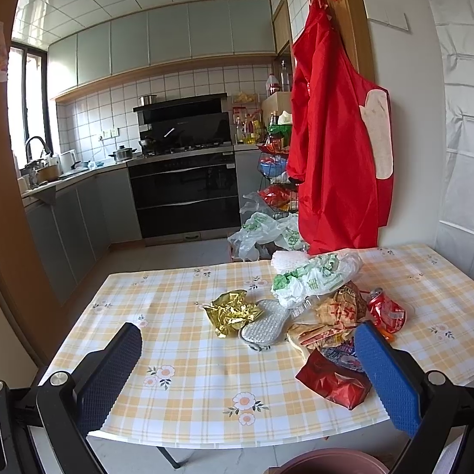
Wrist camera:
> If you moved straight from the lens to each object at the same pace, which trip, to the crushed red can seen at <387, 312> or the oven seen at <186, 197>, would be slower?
the oven
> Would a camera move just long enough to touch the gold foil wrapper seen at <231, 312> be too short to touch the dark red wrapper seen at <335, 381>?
no
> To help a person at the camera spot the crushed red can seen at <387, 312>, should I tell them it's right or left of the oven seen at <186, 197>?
right
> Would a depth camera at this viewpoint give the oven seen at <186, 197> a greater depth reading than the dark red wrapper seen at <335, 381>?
yes
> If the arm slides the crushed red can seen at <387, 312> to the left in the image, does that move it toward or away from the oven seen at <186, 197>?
toward
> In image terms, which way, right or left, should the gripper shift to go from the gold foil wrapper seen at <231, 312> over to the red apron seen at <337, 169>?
right
